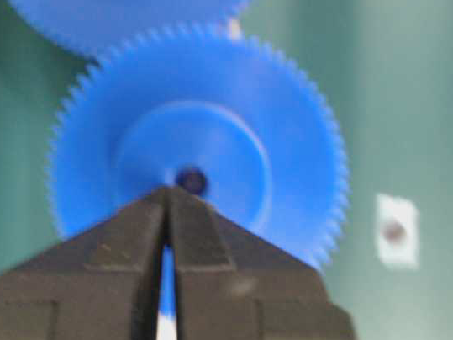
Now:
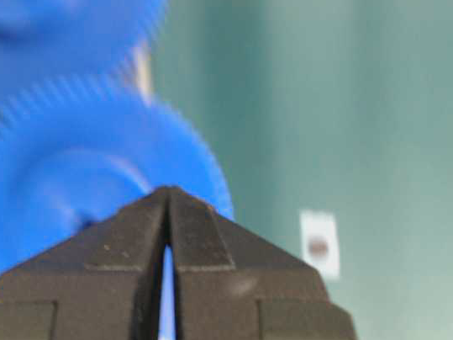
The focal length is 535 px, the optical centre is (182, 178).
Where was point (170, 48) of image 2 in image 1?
out of view
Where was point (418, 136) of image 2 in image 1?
out of view
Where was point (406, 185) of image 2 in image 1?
out of view
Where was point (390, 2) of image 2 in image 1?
out of view
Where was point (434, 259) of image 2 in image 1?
out of view
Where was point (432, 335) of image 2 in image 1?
out of view
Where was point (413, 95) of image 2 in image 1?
out of view
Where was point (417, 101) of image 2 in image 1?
out of view
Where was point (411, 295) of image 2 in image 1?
out of view
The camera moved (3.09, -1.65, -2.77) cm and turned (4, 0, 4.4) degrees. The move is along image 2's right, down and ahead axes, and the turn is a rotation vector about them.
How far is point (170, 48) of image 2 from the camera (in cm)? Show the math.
Same point in image 1: out of view, so can't triangulate
Estimated depth ≈ 31.9 cm
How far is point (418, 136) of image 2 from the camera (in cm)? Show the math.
Same point in image 1: out of view, so can't triangulate
Estimated depth ≈ 30.7 cm
